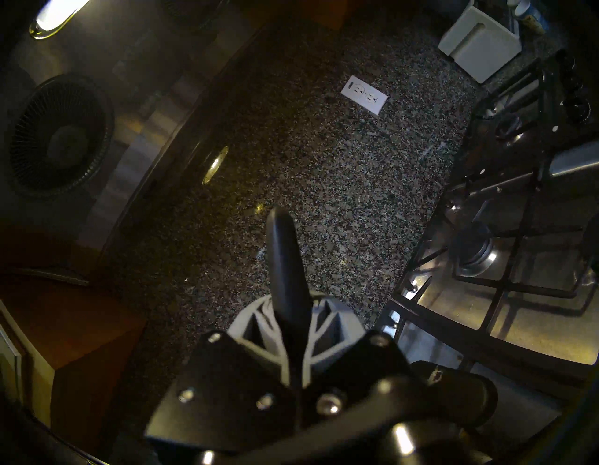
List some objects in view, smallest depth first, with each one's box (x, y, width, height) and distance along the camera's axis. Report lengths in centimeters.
1. wooden cabinet: [297, 0, 66, 30]; 52.6 cm
2. white electrical outlet: [341, 75, 47, 40]; 56.2 cm

